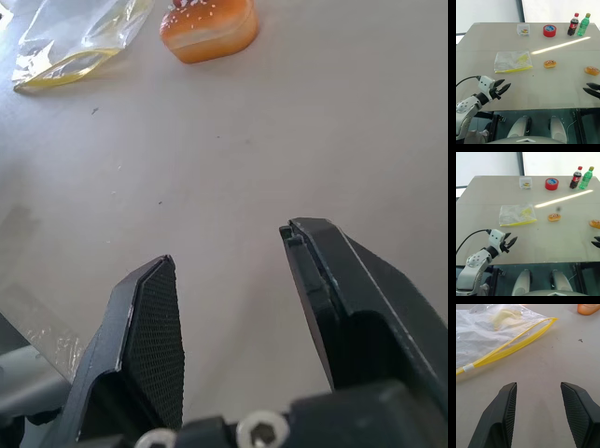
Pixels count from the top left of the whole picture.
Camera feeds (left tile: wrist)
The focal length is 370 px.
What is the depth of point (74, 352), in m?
0.20
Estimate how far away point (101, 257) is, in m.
0.23
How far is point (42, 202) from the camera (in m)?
0.30
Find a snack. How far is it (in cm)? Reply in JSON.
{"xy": [209, 29], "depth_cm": 26.0}
